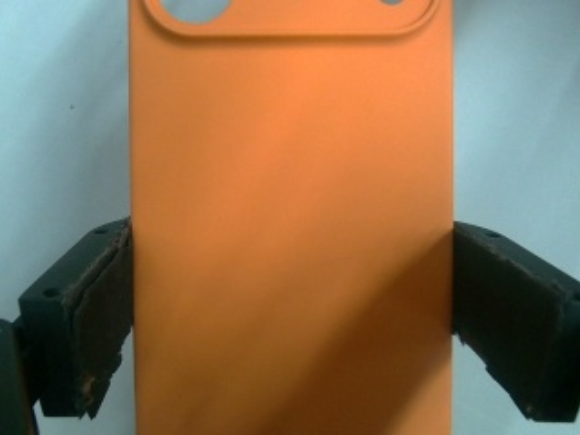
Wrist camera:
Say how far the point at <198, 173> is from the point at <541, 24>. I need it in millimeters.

190 mm

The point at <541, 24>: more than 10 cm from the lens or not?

Yes

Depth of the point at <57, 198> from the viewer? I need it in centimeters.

13.3 cm

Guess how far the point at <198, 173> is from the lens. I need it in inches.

3.1 in

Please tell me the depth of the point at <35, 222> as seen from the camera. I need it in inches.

5.1 in

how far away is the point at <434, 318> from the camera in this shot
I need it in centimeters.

8.5 cm

